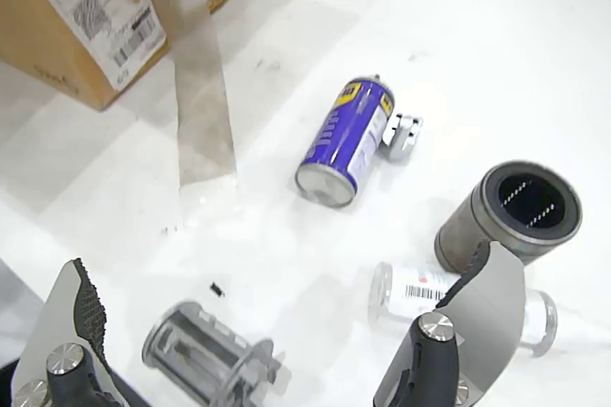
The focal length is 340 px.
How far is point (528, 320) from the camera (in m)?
0.177
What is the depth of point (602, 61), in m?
0.309
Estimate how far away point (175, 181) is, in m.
0.279
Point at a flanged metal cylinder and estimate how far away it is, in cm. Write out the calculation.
Position in the image: (524, 208)
Edge pixels: (437, 258), (567, 183)
Size in the image = √((567 - 437)² + (258 - 183)²) = 150 px
Actual size ≈ 8.4 cm
Distance = focal length · actual size / size in the image = 340 · 8.4 / 150 = 19.0 cm
